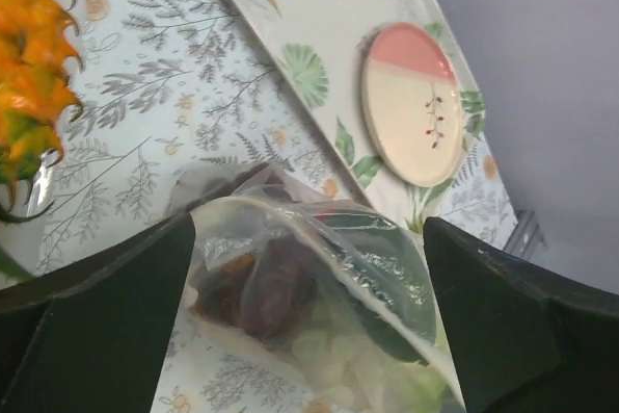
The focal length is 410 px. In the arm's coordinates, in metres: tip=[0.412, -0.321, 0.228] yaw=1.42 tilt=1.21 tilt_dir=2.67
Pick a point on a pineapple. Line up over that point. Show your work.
Pineapple: at (29, 93)
Where the gripper would land: (134, 243)
Error right in the picture: about -0.087 m
Error up in the picture: about 0.040 m
Picture right, in the arm's axes = (cos(yaw), sin(yaw)) = (cos(1.42), sin(1.42)) = (0.150, 0.989)
Picture up, in the arm's axes = (-sin(yaw), cos(yaw)) = (-0.989, 0.150)
Move = error right * picture right + error up * picture up = -0.087 * (0.150, 0.989) + 0.040 * (-0.989, 0.150) = (-0.053, -0.080) m
New position = tip + move = (0.412, -0.321) + (-0.053, -0.080) = (0.359, -0.401) m
Length of the move = sqrt((-0.053)^2 + (-0.080)^2) = 0.096 m
Lined up before the move (within 0.02 m)? 0.096 >= 0.02, so no
